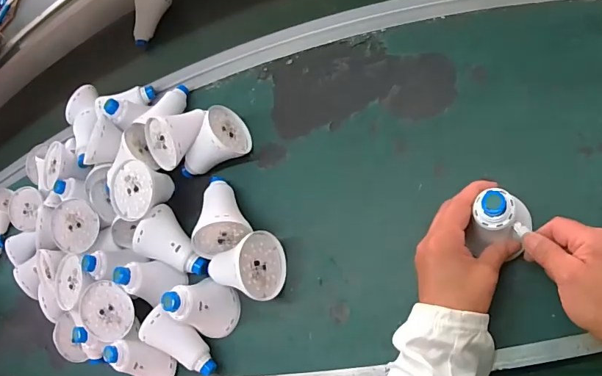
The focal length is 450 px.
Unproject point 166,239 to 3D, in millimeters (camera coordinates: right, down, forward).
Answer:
(-154, 52, 491)

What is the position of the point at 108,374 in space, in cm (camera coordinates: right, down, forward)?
(-26.4, 21.8, 50.8)

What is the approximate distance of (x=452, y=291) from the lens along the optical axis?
315 mm

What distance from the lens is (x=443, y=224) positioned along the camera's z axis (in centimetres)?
34.0

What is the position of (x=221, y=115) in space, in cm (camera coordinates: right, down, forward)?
(-9.6, -8.5, 52.6)

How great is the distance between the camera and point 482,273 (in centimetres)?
31.8

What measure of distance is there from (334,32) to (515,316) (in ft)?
1.266

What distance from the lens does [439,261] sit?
1.071ft

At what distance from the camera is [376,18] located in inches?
20.21

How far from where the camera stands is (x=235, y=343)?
466 mm

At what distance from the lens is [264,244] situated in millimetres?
454

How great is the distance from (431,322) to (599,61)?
1.083ft

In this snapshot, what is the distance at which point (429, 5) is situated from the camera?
0.490 m

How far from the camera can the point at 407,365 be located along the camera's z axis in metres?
0.316
